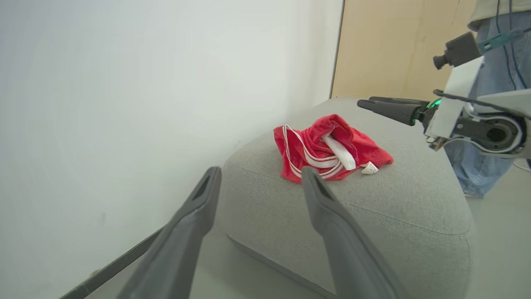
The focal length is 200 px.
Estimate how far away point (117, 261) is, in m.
0.605
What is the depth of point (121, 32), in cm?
47.3
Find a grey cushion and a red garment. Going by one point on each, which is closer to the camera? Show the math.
Grey cushion: pixel (404, 202), depth ≈ 36.3 cm
Red garment: pixel (305, 141), depth ≈ 41.1 cm
Depths: 36.3 < 41.1
Answer: grey cushion
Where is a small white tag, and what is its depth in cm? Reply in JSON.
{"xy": [371, 168], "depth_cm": 41.0}
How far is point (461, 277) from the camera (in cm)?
31.6
